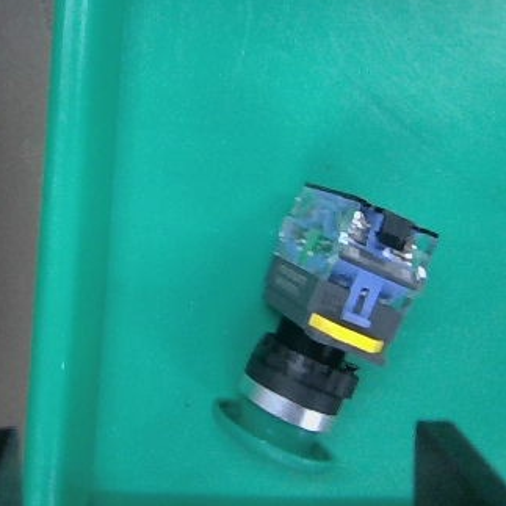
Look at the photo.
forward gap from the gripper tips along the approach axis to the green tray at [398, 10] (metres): 0.094
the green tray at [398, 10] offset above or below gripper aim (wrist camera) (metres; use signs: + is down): -0.106
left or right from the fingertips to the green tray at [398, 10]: right
